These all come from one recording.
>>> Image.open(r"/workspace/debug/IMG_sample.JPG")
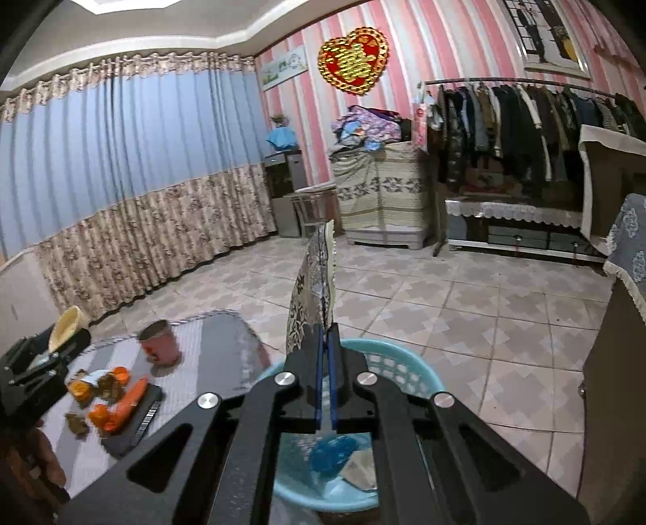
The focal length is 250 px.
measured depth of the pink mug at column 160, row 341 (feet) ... 1
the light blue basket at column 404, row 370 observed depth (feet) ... 1
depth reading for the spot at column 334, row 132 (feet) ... 7
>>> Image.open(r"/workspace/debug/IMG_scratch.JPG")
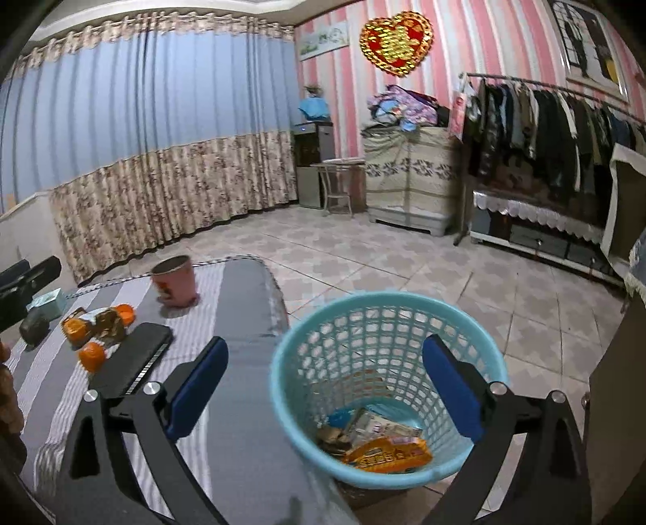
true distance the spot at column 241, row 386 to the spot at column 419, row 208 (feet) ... 6
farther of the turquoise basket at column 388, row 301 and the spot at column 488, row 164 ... spot at column 488, row 164
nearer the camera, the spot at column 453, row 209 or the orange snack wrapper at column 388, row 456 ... orange snack wrapper at column 388, row 456
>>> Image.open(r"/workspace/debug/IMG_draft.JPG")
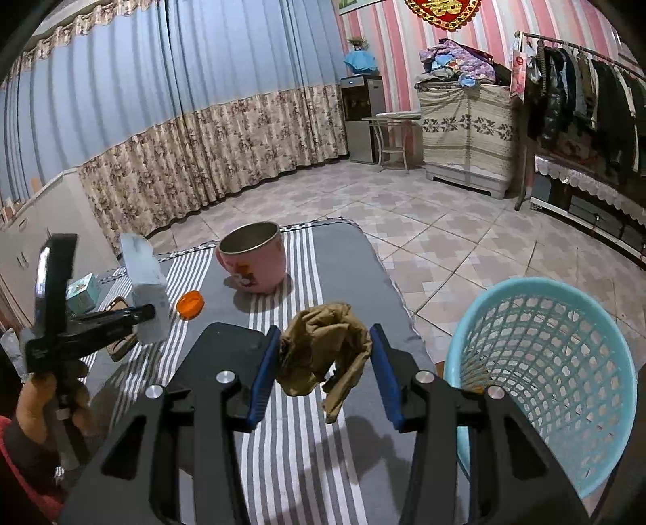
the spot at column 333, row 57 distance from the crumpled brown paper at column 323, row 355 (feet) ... 11
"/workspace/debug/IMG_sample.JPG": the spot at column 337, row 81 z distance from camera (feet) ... 7
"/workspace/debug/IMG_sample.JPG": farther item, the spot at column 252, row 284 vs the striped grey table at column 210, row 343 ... spot at column 252, row 284
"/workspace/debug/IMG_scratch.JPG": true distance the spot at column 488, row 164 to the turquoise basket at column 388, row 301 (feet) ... 5
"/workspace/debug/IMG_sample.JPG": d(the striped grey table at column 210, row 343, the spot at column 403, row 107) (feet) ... 8
